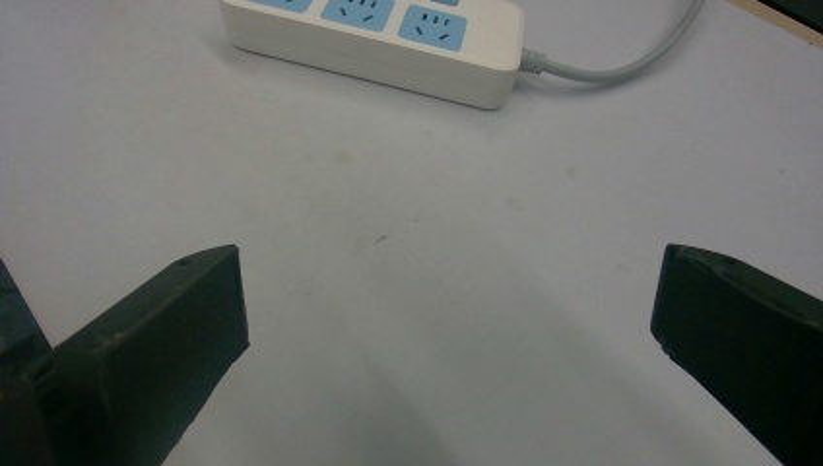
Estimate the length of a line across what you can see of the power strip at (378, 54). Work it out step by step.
Real span ≈ 14.0 cm
Endpoints: (268, 54), (521, 54)
Apparent span = 521 - 268 = 253 px
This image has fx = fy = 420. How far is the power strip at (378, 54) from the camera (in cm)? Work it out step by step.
Depth = focal length * real span / apparent span = 420 * 14.0 / 253 = 23.2 cm
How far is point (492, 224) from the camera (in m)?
0.202
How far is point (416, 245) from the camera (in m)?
0.190
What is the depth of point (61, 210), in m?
0.176
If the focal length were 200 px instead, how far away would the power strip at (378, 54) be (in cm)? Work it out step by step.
Depth = focal length * real span / apparent span = 200 * 14.0 / 253 = 11.1 cm
